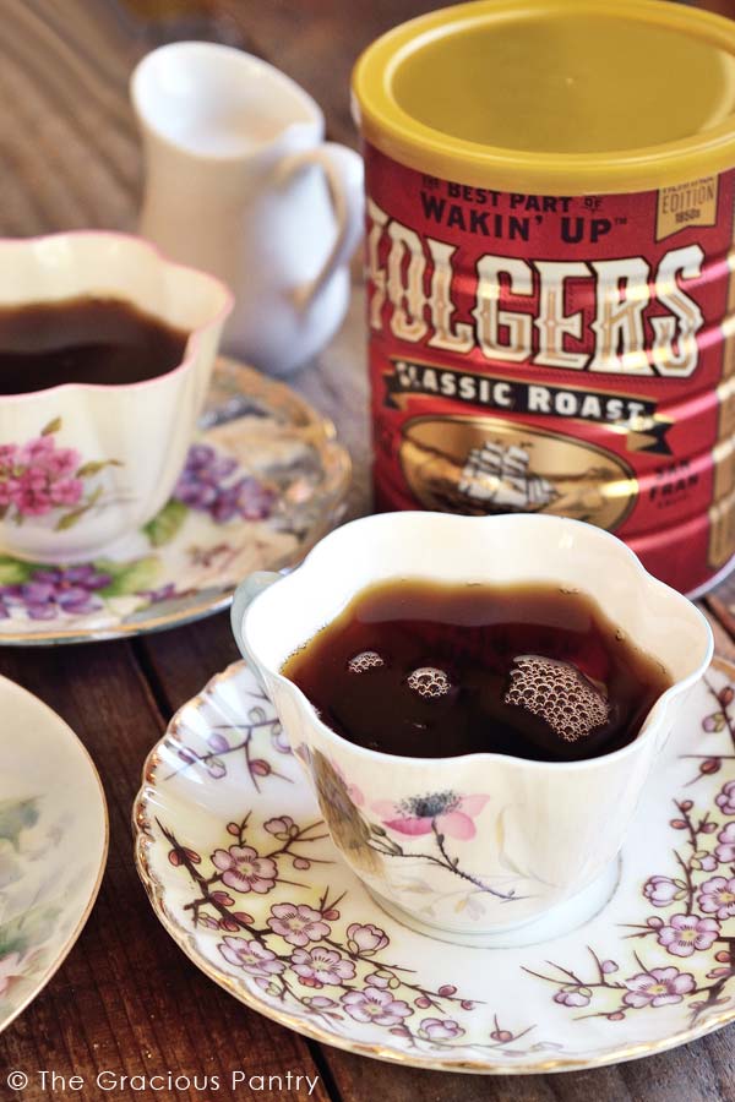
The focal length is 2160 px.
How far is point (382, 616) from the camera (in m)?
0.521
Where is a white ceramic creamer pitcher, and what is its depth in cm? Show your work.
Location: (249, 194)
Endpoints: (183, 42), (317, 350)
Span in the image = √((317 − 183)² + (350 − 42)²) = 336 px
True span ≈ 11.1 cm
Distance = focal length × true span / span in the image = 2160 × 11.1 / 336 = 71.4 cm
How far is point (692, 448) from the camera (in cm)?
57.5
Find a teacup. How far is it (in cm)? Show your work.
Location: (479, 798)
Endpoints: (413, 512), (523, 923)
Span in the image = √((523 − 413)² + (923 − 512)²) = 425 px
True span ≈ 9.4 cm
Distance = focal length × true span / span in the image = 2160 × 9.4 / 425 = 47.8 cm
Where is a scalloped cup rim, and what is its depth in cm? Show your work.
Location: (499, 757)
Endpoints: (271, 672), (712, 639)
Span in the image = √((712 − 271)² + (672 − 639)²) = 442 px
True span ≈ 9.6 cm
Distance = focal length × true span / span in the image = 2160 × 9.6 / 442 = 46.9 cm
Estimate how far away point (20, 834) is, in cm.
51.2
